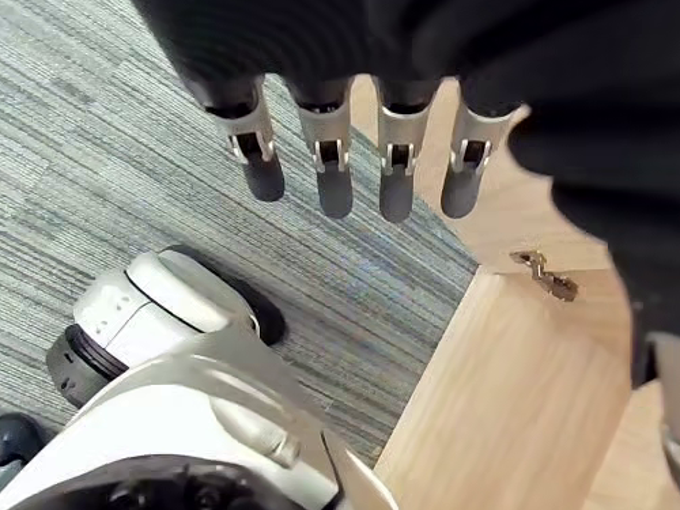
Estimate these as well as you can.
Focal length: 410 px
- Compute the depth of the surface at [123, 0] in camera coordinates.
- It's about 22.9 inches away.
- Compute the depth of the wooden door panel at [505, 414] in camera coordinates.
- It's about 24.1 inches away.
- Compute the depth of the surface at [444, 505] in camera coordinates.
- It's about 23.0 inches away.
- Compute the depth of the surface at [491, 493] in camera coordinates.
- It's about 23.7 inches away.
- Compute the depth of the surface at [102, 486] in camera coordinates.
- It's about 3.6 inches away.
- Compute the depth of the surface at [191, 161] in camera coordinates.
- It's about 23.2 inches away.
